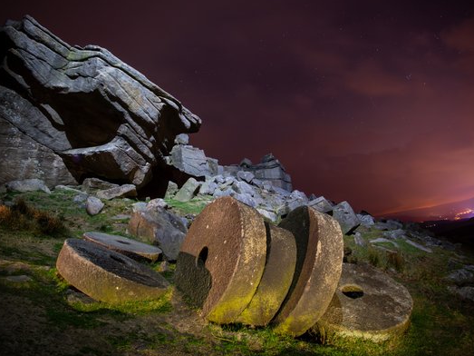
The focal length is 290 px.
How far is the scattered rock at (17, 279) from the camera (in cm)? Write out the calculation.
Edges: (3, 279), (31, 278)
Real size ≈ 39.8 cm
Size in the image = √((31 - 3)² + (279 - 278)²) = 28 px
Depth = focal length · real size / size in the image = 290 · 39.8 / 28 = 412.2 cm
